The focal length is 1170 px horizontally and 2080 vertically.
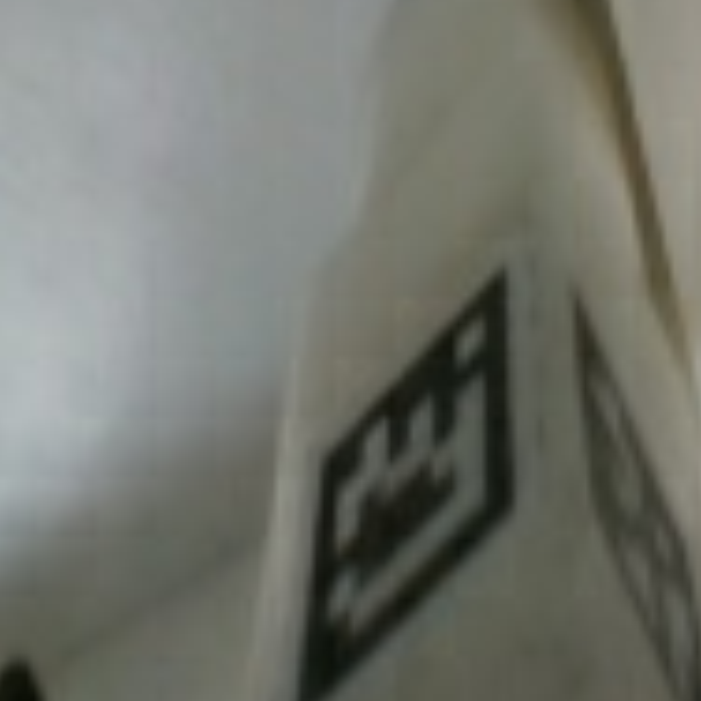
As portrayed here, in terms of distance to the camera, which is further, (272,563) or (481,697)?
(272,563)

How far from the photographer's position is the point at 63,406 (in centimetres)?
17.0

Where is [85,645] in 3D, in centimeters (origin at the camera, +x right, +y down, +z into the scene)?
(-3.9, 2.4, 18.1)

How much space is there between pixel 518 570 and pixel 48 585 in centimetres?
11.3

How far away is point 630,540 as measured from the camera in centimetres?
8.9

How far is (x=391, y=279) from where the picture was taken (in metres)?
0.116

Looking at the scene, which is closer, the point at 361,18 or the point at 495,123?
the point at 495,123

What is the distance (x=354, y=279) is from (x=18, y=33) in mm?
57

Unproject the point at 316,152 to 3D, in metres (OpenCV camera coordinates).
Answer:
(-0.004, -0.015, 0.156)

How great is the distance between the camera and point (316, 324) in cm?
12.2

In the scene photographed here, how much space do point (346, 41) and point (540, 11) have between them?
2.7 cm

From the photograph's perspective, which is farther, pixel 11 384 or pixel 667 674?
pixel 11 384

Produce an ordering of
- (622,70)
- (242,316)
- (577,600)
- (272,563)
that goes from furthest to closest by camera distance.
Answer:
(242,316) > (622,70) > (272,563) > (577,600)

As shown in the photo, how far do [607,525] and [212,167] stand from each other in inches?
3.34

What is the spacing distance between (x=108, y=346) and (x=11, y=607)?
1.17 inches

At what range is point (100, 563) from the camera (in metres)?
0.177

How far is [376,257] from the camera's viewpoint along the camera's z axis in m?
0.121

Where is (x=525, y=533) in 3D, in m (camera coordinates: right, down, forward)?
(0.012, 0.007, 0.082)

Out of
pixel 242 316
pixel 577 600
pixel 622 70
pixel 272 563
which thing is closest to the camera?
pixel 577 600

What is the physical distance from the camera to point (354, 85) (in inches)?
6.01

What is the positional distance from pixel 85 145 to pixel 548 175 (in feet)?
0.239

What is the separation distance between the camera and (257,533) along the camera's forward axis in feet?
0.570

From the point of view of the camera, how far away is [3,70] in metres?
0.156
